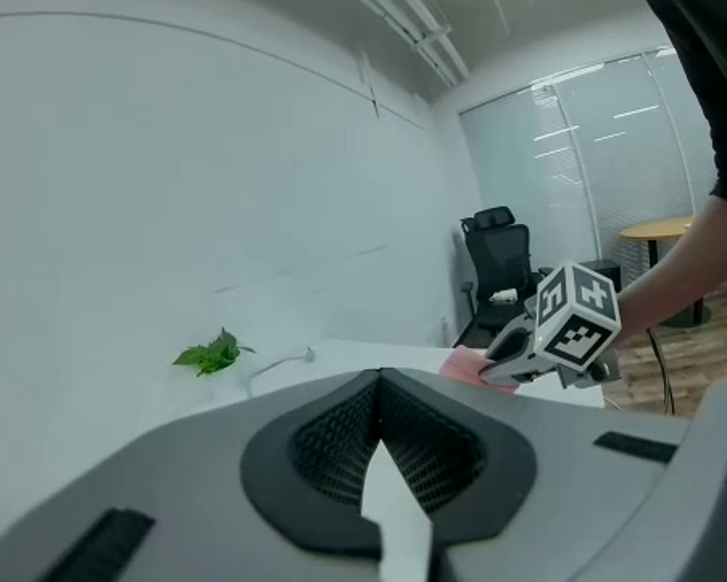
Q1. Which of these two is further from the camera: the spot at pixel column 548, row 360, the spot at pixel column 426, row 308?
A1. spot at pixel column 426, row 308

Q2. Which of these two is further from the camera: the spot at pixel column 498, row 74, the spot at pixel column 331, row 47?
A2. spot at pixel column 498, row 74

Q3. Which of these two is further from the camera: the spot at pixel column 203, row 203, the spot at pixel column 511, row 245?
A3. spot at pixel column 511, row 245

